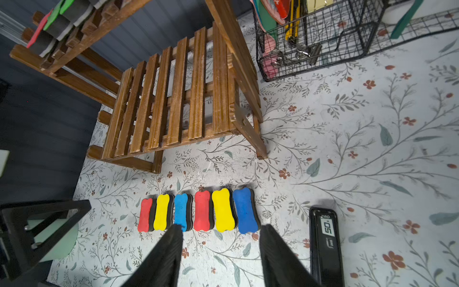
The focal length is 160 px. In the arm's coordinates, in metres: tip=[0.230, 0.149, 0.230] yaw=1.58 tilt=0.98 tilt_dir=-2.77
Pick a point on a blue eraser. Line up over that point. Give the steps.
Blue eraser: pixel (243, 195)
Going straight down, the gripper lands at: (282, 224)
Offset right in the picture ≈ -0.061 m
Offset up in the picture ≈ 0.044 m
Picture right, in the arm's axes = (cos(yaw), sin(yaw)) = (cos(1.58), sin(1.58)) = (-0.009, 1.000)
Picture up, in the arm's axes = (-sin(yaw), cos(yaw)) = (-1.000, -0.009)
Move = offset right × picture right + offset up × picture up = -0.061 × (-0.009, 1.000) + 0.044 × (-1.000, -0.009) = (-0.043, -0.061) m
Goal = tip + move = (0.230, 0.149) + (-0.043, -0.061) = (0.187, 0.088) m
Distance to move = √((-0.043)² + (-0.061)²) = 0.075 m
Lined up before the move (within 0.02 m)? 0.075 ≥ 0.02, so no
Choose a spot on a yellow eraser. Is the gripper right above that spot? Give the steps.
Yellow eraser: pixel (225, 222)
Going straight down, the gripper lands at: (282, 224)
Offset right in the picture ≈ -0.098 m
Offset up in the picture ≈ 0.001 m
Picture right, in the arm's axes = (cos(yaw), sin(yaw)) = (cos(1.58), sin(1.58)) = (-0.009, 1.000)
Picture up, in the arm's axes = (-sin(yaw), cos(yaw)) = (-1.000, -0.009)
Move = offset right × picture right + offset up × picture up = -0.098 × (-0.009, 1.000) + 0.001 × (-1.000, -0.009) = (0.000, -0.098) m
Goal = tip + move = (0.230, 0.149) + (0.000, -0.098) = (0.230, 0.051) m
Distance to move = √(0.000² + (-0.098)²) = 0.098 m
Lined up (within 0.02 m)? 0.098 ≥ 0.02, so no
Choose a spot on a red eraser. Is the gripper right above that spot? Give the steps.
Red eraser: pixel (203, 223)
Going straight down, the gripper lands at: (282, 224)
Offset right in the picture ≈ -0.146 m
Offset up in the picture ≈ -0.002 m
Picture right, in the arm's axes = (cos(yaw), sin(yaw)) = (cos(1.58), sin(1.58)) = (-0.009, 1.000)
Picture up, in the arm's axes = (-sin(yaw), cos(yaw)) = (-1.000, -0.009)
Move = offset right × picture right + offset up × picture up = -0.146 × (-0.009, 1.000) + (-0.002) × (-1.000, -0.009) = (0.003, -0.146) m
Goal = tip + move = (0.230, 0.149) + (0.003, -0.146) = (0.233, 0.003) m
Distance to move = √(0.003² + (-0.146)²) = 0.146 m
Lined up (within 0.02 m)? 0.146 ≥ 0.02, so no
